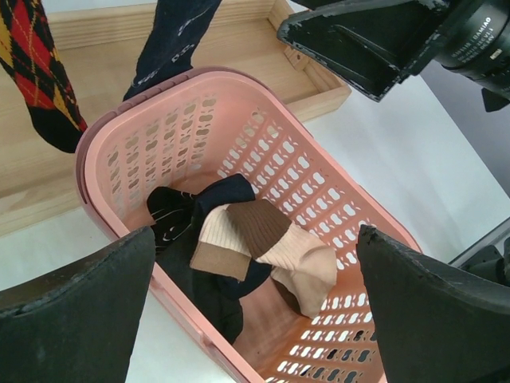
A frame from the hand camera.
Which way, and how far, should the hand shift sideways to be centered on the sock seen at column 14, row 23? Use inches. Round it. That's 6 inches left.
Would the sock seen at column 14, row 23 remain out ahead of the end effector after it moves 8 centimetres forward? Yep.
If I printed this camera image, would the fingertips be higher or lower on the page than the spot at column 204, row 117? In the camera image, the fingertips appear lower than the spot at column 204, row 117.
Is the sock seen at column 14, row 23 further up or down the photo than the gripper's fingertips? In the photo, the sock seen at column 14, row 23 appears further up.
